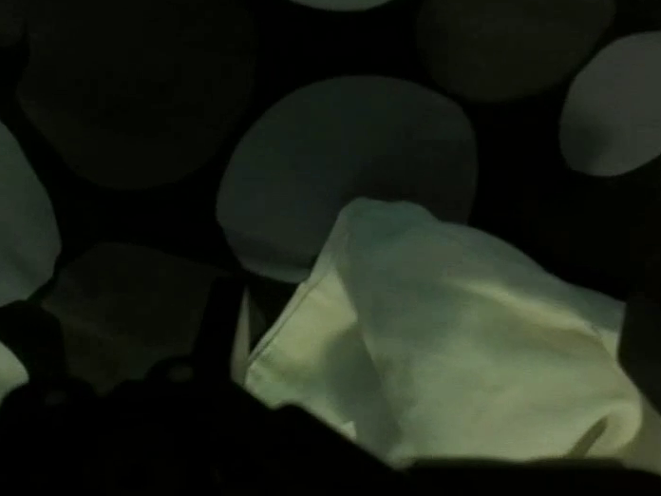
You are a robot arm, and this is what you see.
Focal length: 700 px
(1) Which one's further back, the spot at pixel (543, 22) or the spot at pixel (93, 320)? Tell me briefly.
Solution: The more distant is the spot at pixel (93, 320).
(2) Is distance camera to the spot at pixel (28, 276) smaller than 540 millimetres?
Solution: Yes.
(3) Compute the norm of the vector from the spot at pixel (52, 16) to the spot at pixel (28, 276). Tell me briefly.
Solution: Looks like 94 millimetres.
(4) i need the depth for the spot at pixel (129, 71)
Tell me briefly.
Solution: Estimated at 217 millimetres.
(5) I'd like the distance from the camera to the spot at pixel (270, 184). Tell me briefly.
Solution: Estimated at 221 millimetres.
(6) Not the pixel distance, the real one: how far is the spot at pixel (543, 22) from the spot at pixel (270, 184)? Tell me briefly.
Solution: Just about 94 millimetres.
